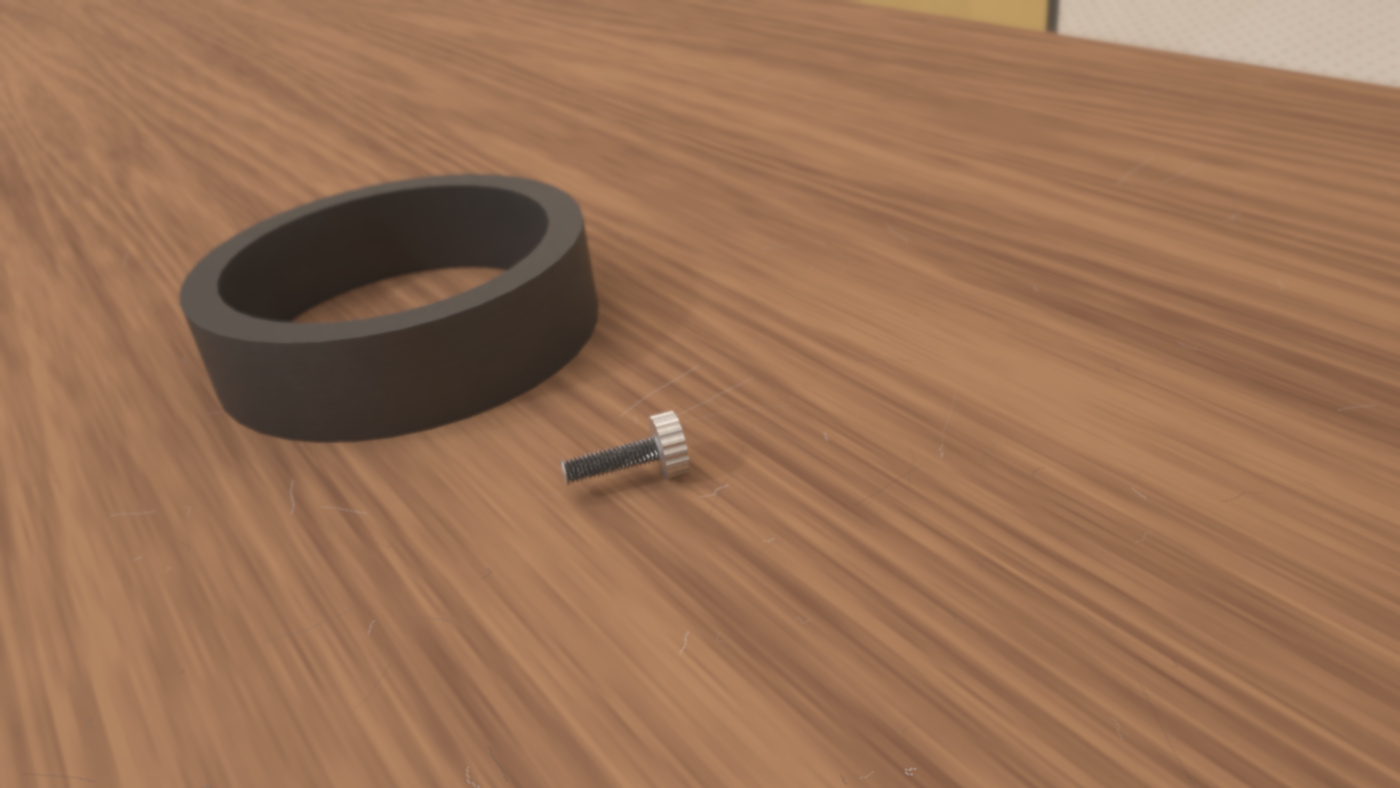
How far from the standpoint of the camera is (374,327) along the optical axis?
21.3cm

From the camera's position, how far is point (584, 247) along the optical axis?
0.811 ft

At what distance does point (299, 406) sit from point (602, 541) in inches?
3.02

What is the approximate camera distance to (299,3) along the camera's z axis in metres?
0.67

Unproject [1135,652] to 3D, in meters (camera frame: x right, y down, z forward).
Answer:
(0.062, 0.037, 0.153)

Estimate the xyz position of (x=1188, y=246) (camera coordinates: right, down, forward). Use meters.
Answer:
(0.118, -0.036, 0.259)

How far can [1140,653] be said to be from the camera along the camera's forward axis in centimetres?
15.2

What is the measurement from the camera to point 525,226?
0.28 m

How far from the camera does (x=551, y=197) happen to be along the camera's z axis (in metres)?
0.27

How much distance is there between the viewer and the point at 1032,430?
20.1 centimetres

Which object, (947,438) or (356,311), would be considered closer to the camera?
(947,438)

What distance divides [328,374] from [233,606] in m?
0.05

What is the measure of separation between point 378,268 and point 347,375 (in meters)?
0.08

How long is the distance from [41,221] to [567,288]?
0.775 ft

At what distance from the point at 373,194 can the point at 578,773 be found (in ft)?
0.60

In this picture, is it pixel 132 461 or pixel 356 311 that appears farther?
pixel 356 311

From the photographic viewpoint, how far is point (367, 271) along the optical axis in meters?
0.29

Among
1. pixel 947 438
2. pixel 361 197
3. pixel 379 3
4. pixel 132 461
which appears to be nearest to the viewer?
pixel 947 438

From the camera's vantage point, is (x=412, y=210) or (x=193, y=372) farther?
(x=412, y=210)

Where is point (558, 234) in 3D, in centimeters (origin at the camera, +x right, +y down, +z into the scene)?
(-3.2, -3.6, 24.4)

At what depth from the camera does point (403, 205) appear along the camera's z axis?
284 mm

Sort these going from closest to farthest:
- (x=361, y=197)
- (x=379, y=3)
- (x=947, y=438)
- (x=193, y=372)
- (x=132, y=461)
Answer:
(x=947, y=438) < (x=132, y=461) < (x=193, y=372) < (x=361, y=197) < (x=379, y=3)

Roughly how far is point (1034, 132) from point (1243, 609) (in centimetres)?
21.4
